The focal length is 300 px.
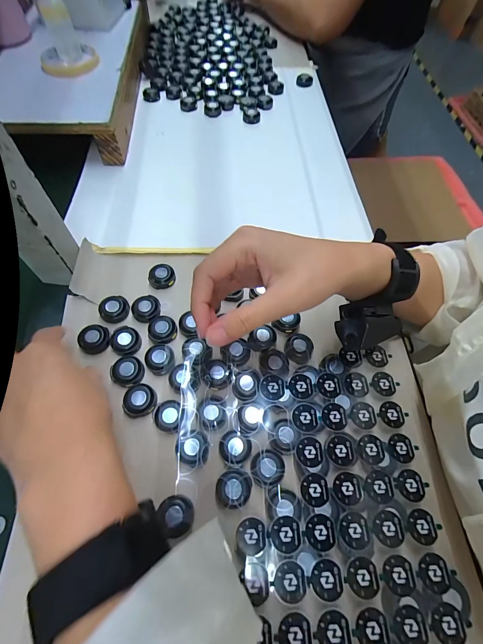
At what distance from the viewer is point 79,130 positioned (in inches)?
15.67

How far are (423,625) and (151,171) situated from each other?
0.704 meters

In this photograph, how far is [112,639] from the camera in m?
0.114

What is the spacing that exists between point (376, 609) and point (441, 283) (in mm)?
265

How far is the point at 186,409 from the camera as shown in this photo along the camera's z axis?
275mm

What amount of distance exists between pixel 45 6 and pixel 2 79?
181 millimetres

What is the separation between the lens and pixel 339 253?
21.9 centimetres

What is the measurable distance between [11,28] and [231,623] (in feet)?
2.520

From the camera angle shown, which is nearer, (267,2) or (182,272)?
(182,272)

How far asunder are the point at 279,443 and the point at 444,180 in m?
0.908

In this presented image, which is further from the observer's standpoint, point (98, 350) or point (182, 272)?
point (182, 272)

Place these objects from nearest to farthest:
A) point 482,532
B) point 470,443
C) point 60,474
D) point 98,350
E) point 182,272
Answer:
point 60,474 < point 482,532 < point 470,443 < point 98,350 < point 182,272

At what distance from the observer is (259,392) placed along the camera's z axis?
28.4cm

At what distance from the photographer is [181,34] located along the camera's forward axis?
637mm

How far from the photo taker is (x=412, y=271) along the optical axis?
0.246 metres

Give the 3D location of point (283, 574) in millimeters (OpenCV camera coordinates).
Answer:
(31, 187, 222)

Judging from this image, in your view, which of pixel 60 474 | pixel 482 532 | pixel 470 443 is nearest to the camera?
pixel 60 474

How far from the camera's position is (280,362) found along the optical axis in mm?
299

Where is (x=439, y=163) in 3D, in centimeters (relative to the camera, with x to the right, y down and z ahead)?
(54.4, -43.7, 82.3)

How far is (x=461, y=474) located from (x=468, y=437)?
0.029 m

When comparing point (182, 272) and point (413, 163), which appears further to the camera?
point (413, 163)

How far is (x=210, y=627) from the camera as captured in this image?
5.05 inches

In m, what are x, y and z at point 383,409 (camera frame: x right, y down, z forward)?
(0.132, 0.081, 0.279)
